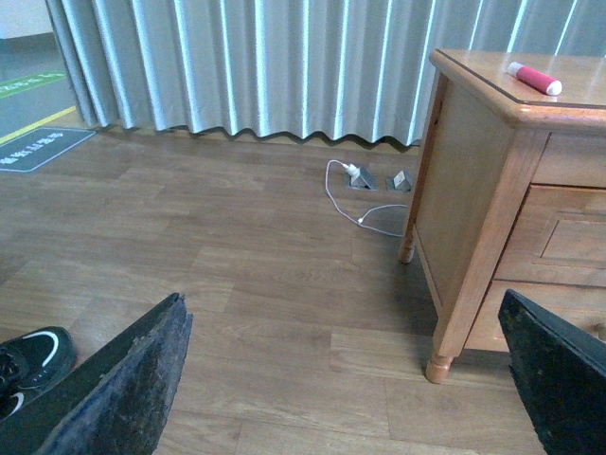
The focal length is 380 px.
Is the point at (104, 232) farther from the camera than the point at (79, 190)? No
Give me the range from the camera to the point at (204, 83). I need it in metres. 1.65 meters
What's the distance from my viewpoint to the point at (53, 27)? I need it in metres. 1.51 meters
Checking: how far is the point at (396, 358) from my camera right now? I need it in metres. 0.75 meters
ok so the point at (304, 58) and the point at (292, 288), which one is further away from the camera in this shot The point at (304, 58)
